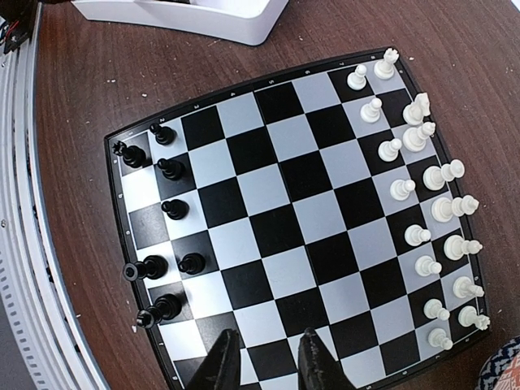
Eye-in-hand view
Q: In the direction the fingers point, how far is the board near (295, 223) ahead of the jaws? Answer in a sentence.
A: Depth-wise, along the approach, the board near (295, 223) lies in front of the fingers by 0.108 metres.
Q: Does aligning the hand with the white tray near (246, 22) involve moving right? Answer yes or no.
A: No.
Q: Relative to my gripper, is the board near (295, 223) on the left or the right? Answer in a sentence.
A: To line up with the board near (295, 223), the gripper must shift right.
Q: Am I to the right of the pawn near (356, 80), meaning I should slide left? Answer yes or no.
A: No.
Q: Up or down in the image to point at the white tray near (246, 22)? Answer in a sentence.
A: In the camera picture, the vertical way to aim at the white tray near (246, 22) is up.
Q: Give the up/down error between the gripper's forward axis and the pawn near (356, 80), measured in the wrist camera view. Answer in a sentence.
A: In the end effector frame, the vertical misalignment between the approach axis and the pawn near (356, 80) is 0.089 metres up.
